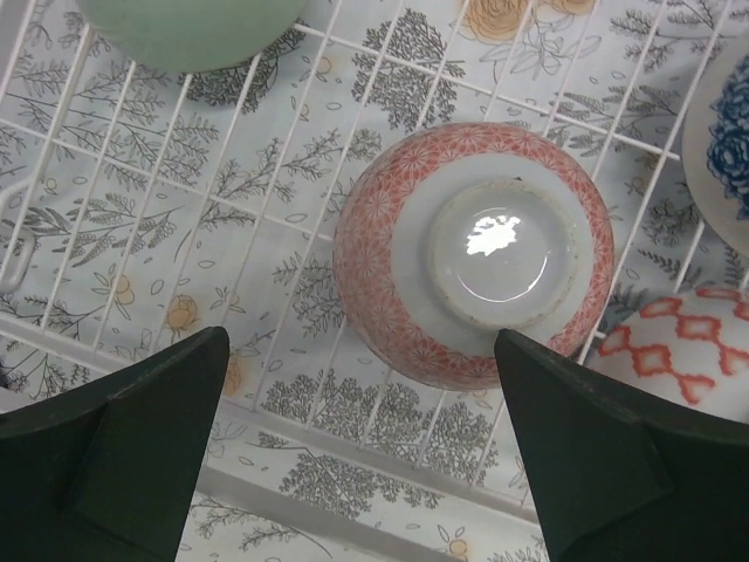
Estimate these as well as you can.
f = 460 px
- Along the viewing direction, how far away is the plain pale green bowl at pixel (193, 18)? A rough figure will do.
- 0.18 m
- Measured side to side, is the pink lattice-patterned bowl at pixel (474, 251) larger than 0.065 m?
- yes
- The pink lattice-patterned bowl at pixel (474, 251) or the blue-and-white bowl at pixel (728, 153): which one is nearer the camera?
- the pink lattice-patterned bowl
